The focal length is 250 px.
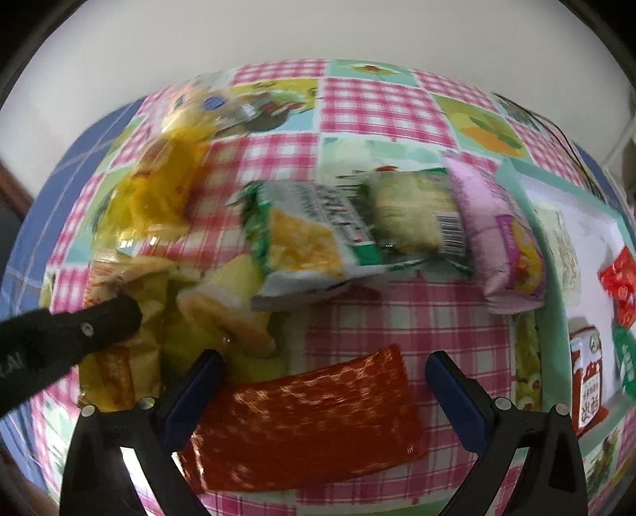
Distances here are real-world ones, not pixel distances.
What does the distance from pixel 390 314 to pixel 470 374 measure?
2.23 inches

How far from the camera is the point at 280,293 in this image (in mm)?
77

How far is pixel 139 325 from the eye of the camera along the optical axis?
0.092m

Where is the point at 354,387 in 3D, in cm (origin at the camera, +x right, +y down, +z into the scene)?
(1.4, 4.6, 9.7)

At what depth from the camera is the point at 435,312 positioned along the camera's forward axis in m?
0.118

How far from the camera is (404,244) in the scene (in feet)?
0.377

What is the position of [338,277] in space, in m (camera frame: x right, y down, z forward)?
(0.006, -0.001, 0.086)

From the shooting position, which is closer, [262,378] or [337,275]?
[337,275]

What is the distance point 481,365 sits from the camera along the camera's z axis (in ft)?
0.350

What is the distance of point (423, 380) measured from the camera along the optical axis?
106mm

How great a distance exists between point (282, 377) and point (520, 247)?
0.423 feet

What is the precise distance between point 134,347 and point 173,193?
0.287 feet

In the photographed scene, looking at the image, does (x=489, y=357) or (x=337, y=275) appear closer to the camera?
(x=337, y=275)

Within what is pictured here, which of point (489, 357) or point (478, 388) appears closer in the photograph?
point (478, 388)

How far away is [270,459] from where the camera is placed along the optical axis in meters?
0.082

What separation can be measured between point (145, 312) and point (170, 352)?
0.027 metres

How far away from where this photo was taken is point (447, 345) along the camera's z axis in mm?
112

